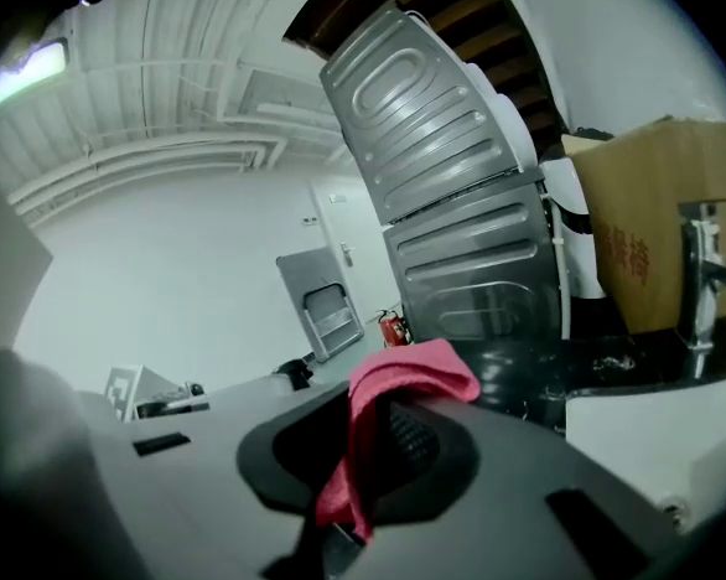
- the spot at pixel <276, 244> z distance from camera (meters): 1.85
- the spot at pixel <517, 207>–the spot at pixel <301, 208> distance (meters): 2.20
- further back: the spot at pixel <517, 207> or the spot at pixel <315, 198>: spot at pixel <315, 198>
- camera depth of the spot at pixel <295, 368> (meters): 0.14
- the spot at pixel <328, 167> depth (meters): 2.45
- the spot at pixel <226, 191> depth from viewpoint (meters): 1.53
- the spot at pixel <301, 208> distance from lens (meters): 2.10
